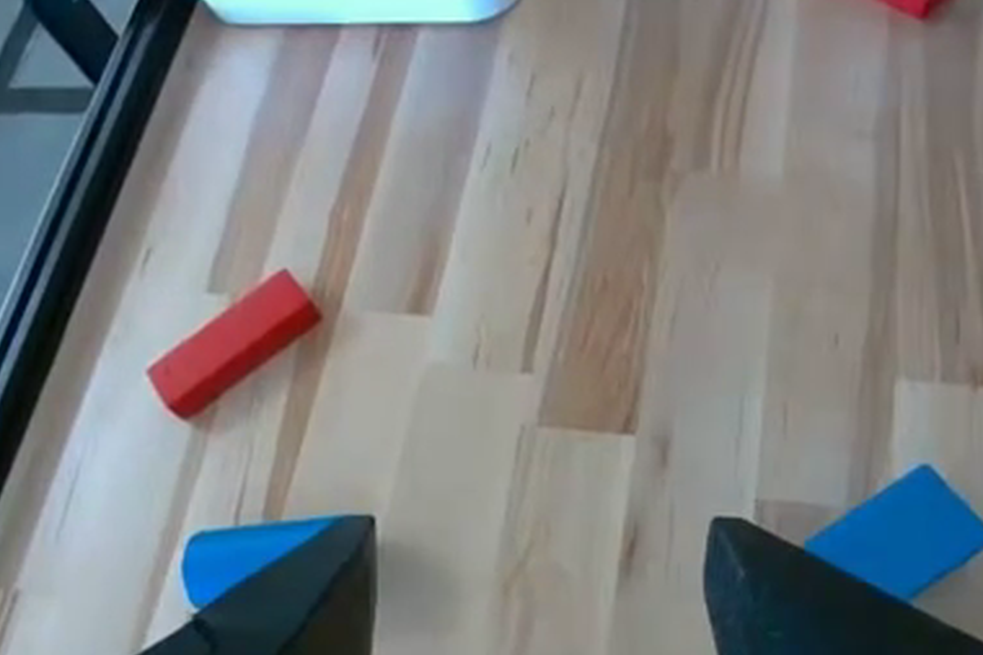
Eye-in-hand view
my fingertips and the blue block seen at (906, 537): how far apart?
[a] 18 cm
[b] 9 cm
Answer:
a
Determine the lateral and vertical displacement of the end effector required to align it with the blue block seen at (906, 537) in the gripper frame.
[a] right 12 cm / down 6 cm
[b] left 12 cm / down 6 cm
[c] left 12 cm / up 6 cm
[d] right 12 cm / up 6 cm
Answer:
a
